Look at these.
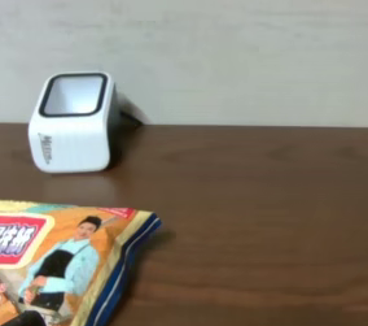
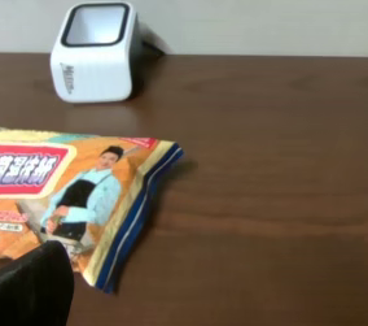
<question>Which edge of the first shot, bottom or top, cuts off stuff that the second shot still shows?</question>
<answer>bottom</answer>
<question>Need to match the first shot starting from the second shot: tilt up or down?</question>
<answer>up</answer>
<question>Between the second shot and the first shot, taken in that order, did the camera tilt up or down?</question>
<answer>up</answer>
